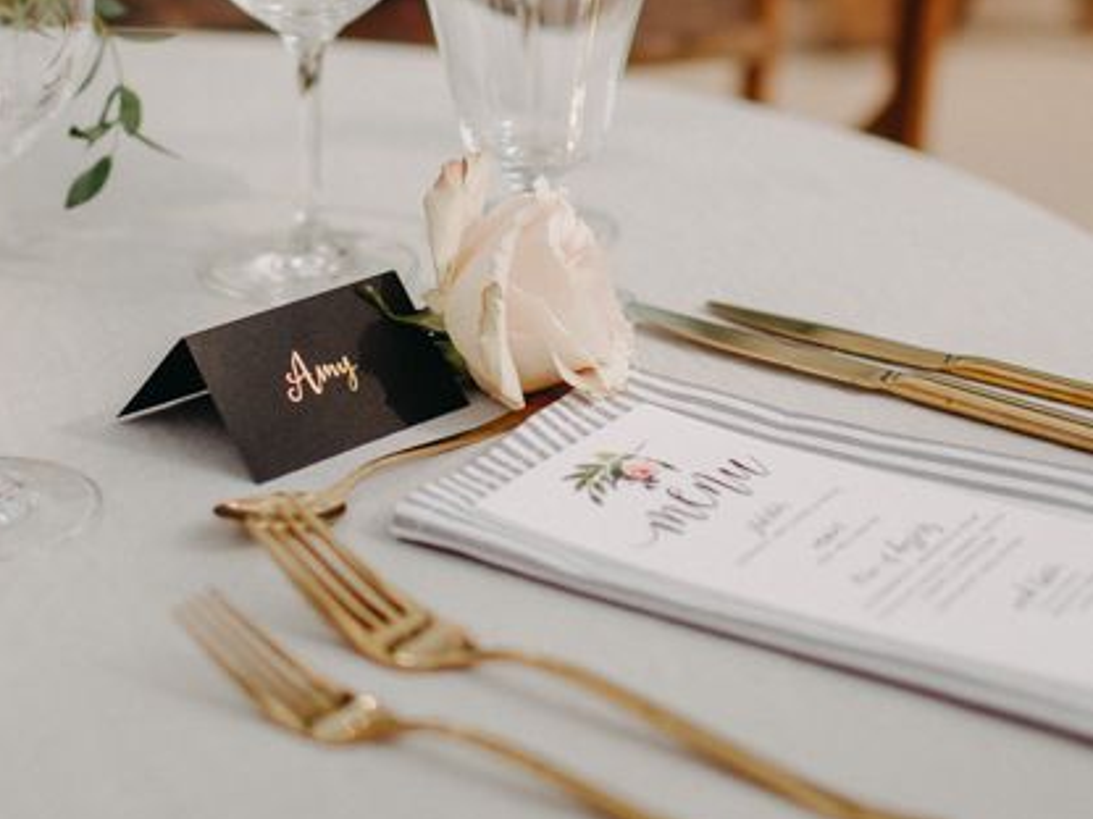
The maximum extent of the black place card at (x=308, y=376) is roughly 9.3 cm.
Along the camera's viewing axis, the gold fork at (x=458, y=652) is 78.4 cm out.
